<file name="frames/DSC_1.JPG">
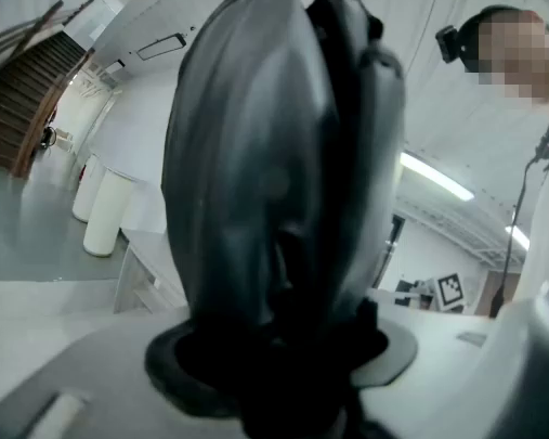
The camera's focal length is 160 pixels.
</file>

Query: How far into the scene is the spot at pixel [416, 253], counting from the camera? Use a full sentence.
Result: The spot at pixel [416, 253] is at a depth of 2.94 m.
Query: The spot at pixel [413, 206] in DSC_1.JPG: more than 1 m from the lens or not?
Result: yep
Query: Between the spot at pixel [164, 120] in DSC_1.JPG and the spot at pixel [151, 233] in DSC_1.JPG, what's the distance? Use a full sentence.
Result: A straight line from the spot at pixel [164, 120] in DSC_1.JPG to the spot at pixel [151, 233] in DSC_1.JPG would be 1.46 m long.
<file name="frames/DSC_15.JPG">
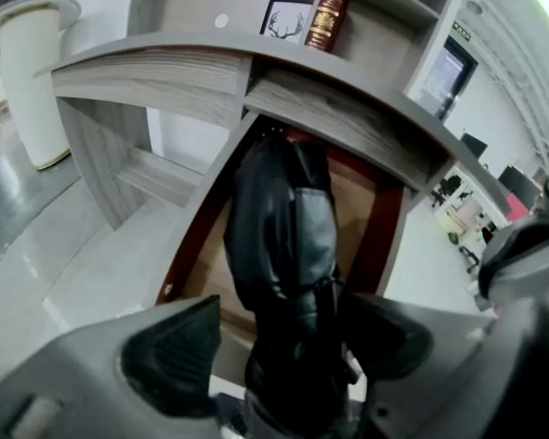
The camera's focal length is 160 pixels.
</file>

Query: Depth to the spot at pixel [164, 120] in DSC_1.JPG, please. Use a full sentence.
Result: From where the picture was taken, the spot at pixel [164, 120] in DSC_1.JPG is about 1.59 m away.
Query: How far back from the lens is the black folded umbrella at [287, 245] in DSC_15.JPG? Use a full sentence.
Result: The z-distance from the camera to the black folded umbrella at [287, 245] in DSC_15.JPG is 0.10 m.
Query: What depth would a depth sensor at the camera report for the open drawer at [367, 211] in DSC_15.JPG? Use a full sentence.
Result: The distance between the camera and the open drawer at [367, 211] in DSC_15.JPG comes out to 0.21 m.
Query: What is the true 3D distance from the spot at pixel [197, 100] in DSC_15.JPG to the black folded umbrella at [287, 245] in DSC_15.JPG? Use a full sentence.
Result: The Euclidean distance from the spot at pixel [197, 100] in DSC_15.JPG to the black folded umbrella at [287, 245] in DSC_15.JPG measures 0.18 m.
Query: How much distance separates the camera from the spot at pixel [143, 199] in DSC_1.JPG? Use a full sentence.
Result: The distance between the lens and the spot at pixel [143, 199] in DSC_1.JPG is 1.45 m.
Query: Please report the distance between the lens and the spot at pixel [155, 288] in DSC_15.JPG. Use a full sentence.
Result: The picture puts the spot at pixel [155, 288] in DSC_15.JPG at a depth of 0.12 m.
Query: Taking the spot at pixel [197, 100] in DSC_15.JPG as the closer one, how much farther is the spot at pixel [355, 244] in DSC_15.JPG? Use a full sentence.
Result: The extra depth of the spot at pixel [355, 244] in DSC_15.JPG over the spot at pixel [197, 100] in DSC_15.JPG is 0.06 m.
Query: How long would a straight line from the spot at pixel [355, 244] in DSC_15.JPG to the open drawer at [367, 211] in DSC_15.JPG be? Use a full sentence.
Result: The distance separating the spot at pixel [355, 244] in DSC_15.JPG and the open drawer at [367, 211] in DSC_15.JPG is roughly 0.05 m.
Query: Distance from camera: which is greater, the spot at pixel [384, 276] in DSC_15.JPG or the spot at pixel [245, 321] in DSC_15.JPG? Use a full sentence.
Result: Between the spot at pixel [384, 276] in DSC_15.JPG and the spot at pixel [245, 321] in DSC_15.JPG, the one lying at greater depth is the spot at pixel [245, 321] in DSC_15.JPG.
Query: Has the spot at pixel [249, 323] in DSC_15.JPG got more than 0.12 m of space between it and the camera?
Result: yep
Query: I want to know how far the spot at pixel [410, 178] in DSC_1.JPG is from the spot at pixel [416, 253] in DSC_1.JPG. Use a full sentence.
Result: A string stretched from the spot at pixel [410, 178] in DSC_1.JPG to the spot at pixel [416, 253] in DSC_1.JPG would measure 1.88 m.
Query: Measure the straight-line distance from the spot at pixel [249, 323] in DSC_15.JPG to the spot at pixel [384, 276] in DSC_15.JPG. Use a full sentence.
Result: The vector from the spot at pixel [249, 323] in DSC_15.JPG to the spot at pixel [384, 276] in DSC_15.JPG has a length of 0.16 m.
